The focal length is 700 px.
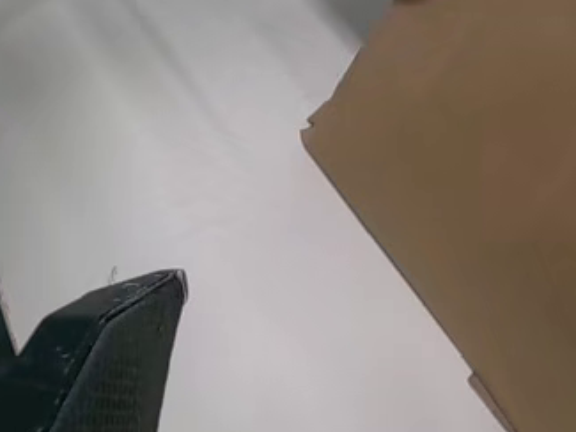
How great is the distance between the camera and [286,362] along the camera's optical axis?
28.5 centimetres

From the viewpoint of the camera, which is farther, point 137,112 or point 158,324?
point 137,112

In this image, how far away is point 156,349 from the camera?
0.093m

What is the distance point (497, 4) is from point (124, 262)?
0.186 metres

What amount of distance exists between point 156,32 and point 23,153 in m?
0.093

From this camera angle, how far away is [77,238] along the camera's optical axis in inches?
12.50

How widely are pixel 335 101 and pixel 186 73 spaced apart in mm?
89

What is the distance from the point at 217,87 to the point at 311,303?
0.126 metres

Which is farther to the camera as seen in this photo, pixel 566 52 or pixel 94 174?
pixel 94 174

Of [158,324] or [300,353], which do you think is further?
[300,353]

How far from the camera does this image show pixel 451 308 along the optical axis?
0.279 meters

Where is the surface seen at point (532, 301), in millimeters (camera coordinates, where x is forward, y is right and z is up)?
(244, 88, -31)

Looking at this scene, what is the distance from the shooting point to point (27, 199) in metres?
0.327

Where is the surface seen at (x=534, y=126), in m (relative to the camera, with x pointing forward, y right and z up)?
(0.227, 0.082, 0.030)

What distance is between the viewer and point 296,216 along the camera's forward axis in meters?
0.322

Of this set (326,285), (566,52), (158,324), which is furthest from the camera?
(326,285)

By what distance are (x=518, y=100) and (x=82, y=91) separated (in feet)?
0.714

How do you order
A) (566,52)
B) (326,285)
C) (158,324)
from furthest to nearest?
(326,285) → (566,52) → (158,324)

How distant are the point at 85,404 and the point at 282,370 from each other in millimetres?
218

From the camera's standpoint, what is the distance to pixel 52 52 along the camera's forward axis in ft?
1.197

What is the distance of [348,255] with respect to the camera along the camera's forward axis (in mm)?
310

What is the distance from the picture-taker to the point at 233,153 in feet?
1.112

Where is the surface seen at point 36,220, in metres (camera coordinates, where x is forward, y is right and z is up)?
(0.323, -0.111, -0.002)
